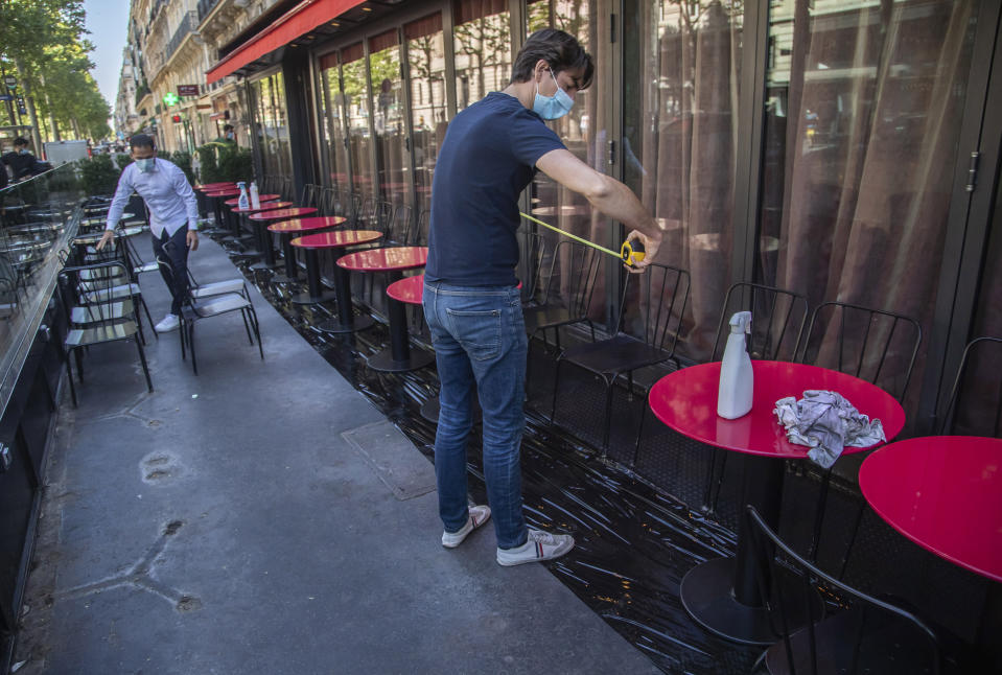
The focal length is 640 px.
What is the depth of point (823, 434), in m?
1.81
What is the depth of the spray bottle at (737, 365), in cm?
194.9
